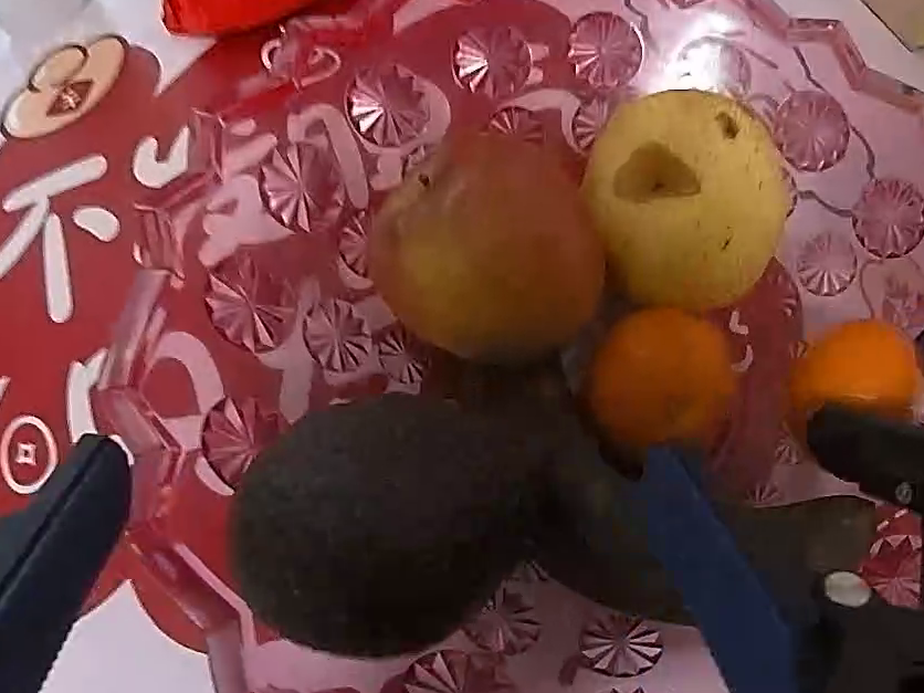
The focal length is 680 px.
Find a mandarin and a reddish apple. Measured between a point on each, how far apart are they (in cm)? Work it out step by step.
Mandarin: at (660, 378), depth ~ 17.0 cm
Reddish apple: at (481, 250), depth ~ 17.0 cm
Difference in the image plane ~ 6.1 cm
Depth difference = 17.0 - 17.0 = 0.0 cm
Straight-line distance = sqrt(difference in the image plane**2 + depth difference**2) = sqrt(6.1**2 + 0.0**2) = 6.1 cm
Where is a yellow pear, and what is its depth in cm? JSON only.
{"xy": [688, 199], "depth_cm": 17.8}
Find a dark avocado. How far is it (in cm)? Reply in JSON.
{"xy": [382, 525], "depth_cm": 11.7}
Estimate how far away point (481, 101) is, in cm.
23.8
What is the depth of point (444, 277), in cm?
17.1
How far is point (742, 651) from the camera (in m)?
0.07
